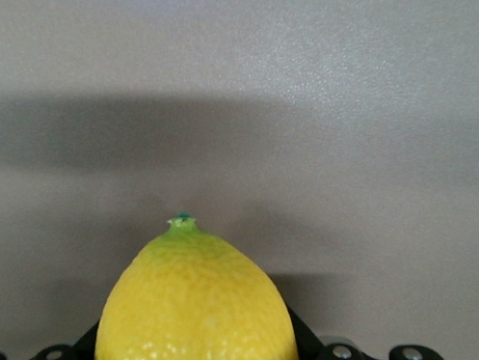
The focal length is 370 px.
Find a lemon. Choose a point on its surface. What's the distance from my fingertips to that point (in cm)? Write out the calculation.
Where the fingertips would meet: at (204, 308), depth ≈ 16.4 cm
Lemon: at (195, 329), depth ≈ 10.1 cm
Ahead = object depth − fingertip depth = 10.1 − 16.4 = -6.3 cm
Right of the fingertips ≈ 0.2 cm
Down from the fingertips ≈ -1.7 cm
Straight-line distance = √(ahead² + right² + down²) = √((-6.3)² + 0.2² + (-1.7)²) = 6.5 cm
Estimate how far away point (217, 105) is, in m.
0.148
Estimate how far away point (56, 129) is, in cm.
15.0
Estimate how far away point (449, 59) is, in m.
0.144
